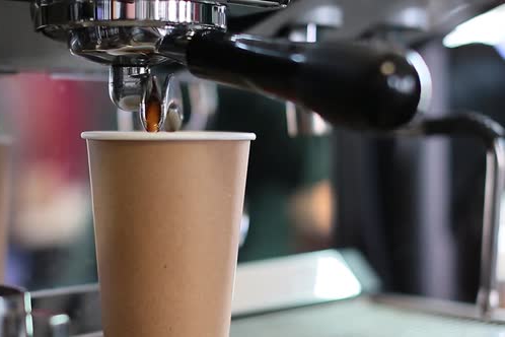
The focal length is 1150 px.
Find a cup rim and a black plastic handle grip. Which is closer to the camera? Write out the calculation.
Cup rim: pixel (164, 135), depth ≈ 59.6 cm
Black plastic handle grip: pixel (313, 76), depth ≈ 50.5 cm
Comparison: 50.5 < 59.6
Closer to the camera: black plastic handle grip
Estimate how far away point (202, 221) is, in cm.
61.6
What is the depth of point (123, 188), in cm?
61.0
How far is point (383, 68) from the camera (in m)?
0.488
